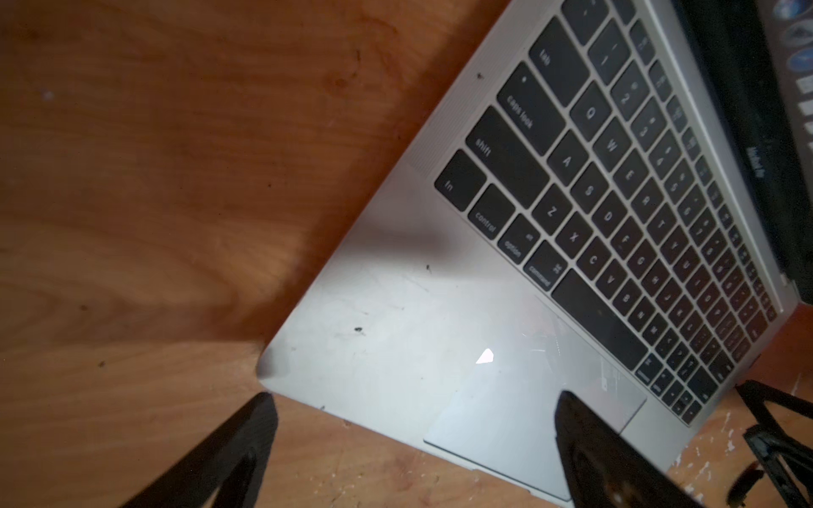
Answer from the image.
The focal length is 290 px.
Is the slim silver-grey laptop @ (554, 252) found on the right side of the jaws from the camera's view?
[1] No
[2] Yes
2

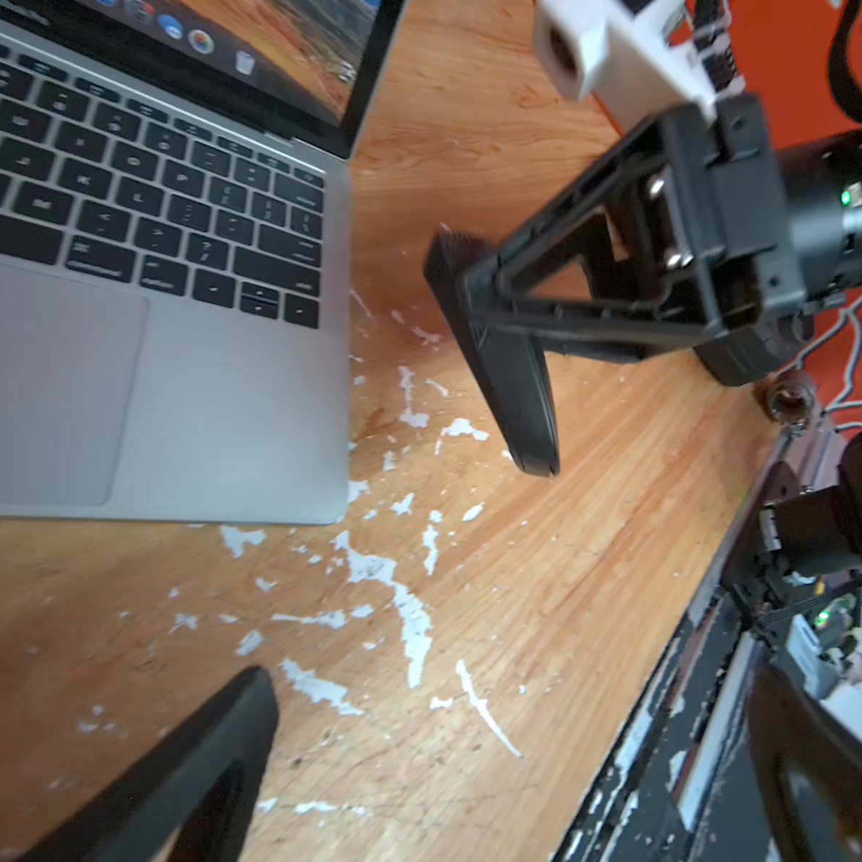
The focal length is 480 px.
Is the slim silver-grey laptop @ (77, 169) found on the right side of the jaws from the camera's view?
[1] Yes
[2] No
2

